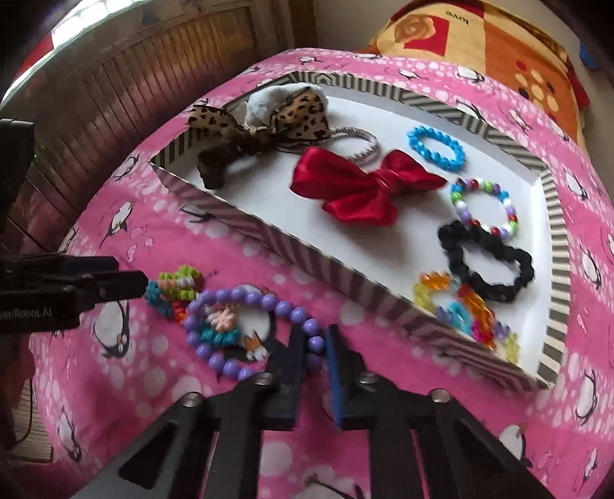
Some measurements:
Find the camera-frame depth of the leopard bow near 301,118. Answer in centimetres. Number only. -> 17
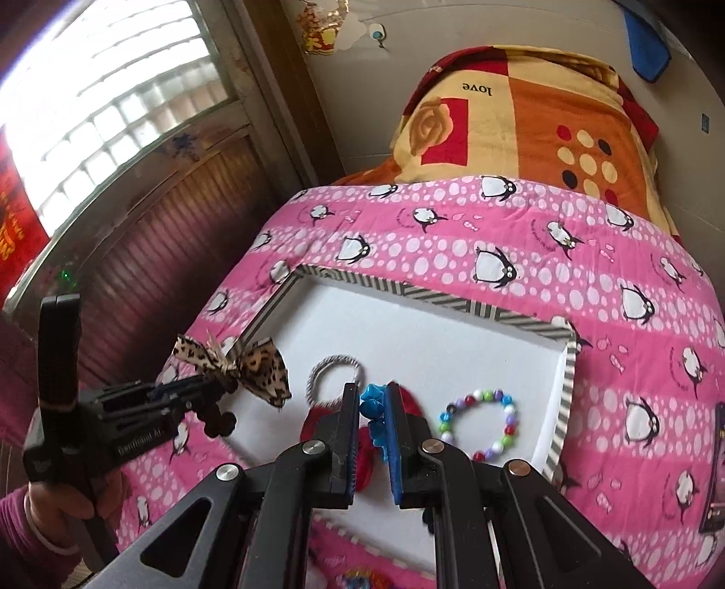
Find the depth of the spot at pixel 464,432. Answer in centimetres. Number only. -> 22
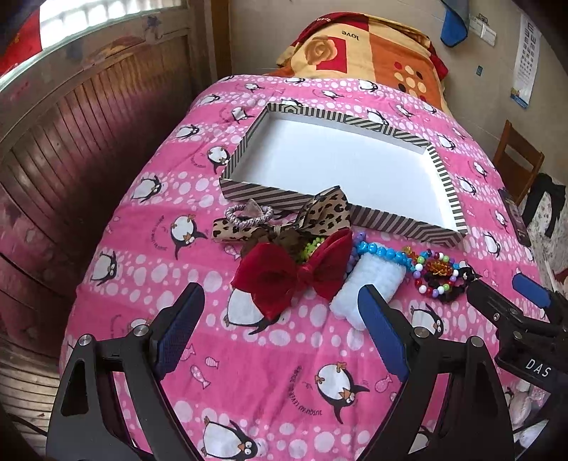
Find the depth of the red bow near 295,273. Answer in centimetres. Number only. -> 18
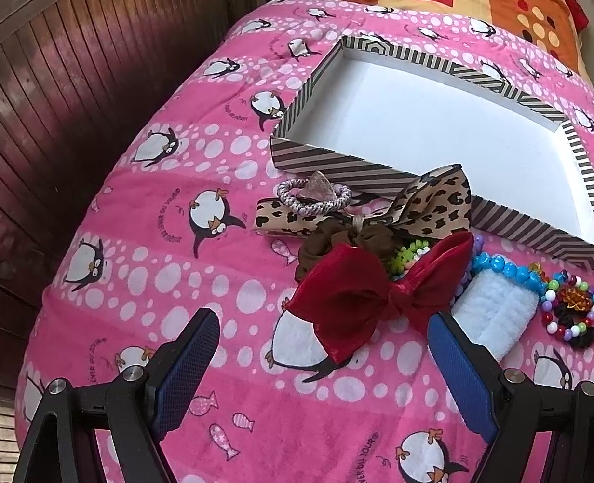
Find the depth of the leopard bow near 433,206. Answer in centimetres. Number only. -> 17
